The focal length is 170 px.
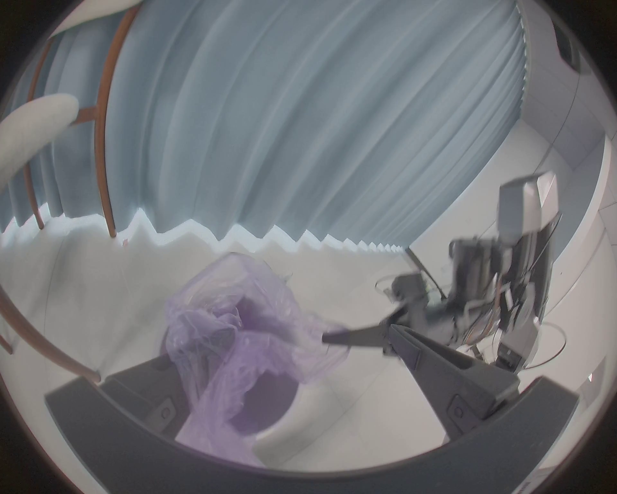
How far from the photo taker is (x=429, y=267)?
1966mm

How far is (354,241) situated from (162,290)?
1.191 meters

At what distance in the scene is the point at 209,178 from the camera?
455 millimetres

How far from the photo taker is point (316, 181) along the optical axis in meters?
0.668

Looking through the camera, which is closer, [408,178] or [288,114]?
[288,114]

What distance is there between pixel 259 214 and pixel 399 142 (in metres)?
0.690

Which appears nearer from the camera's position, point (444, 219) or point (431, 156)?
point (431, 156)

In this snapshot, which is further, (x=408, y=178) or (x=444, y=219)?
(x=444, y=219)

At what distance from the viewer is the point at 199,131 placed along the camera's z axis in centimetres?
33.0

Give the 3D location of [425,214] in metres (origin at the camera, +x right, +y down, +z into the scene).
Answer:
(1.210, -0.339, 1.496)

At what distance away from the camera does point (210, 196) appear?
488 millimetres

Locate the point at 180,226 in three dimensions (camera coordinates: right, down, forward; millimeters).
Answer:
(-469, -77, 516)

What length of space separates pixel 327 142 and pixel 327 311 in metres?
0.687

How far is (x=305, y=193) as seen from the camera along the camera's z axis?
2.307ft

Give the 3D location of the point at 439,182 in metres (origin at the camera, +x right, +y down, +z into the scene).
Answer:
(1.046, -0.522, 1.071)

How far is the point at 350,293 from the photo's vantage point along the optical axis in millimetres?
858

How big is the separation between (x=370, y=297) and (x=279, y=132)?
92.8cm

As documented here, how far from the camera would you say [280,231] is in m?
0.850

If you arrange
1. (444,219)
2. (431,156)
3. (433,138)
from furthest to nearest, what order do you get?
(444,219)
(431,156)
(433,138)

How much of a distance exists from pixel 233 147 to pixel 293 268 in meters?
0.528

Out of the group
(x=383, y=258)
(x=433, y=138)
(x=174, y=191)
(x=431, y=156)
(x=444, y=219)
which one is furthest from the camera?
(x=444, y=219)

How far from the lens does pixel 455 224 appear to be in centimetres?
170.3

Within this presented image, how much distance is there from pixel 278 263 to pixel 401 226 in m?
1.262
